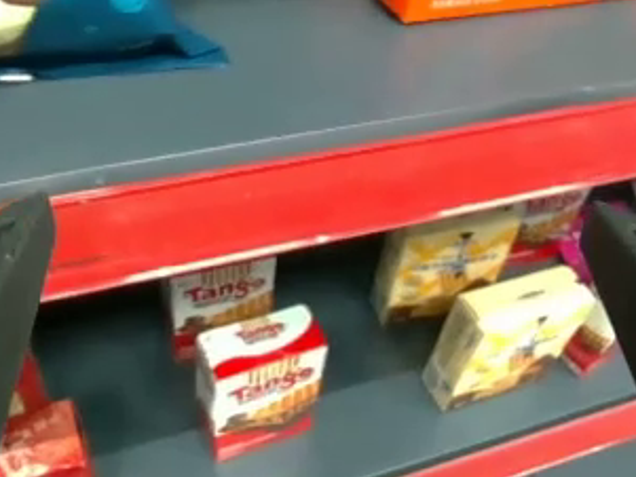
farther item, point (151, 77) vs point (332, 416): point (332, 416)
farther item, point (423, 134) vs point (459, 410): point (459, 410)
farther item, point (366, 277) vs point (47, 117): point (366, 277)
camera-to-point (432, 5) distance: 38.0 cm
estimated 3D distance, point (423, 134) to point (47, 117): 16.9 cm
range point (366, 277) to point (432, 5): 46.4 cm
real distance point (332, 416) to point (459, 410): 13.2 cm
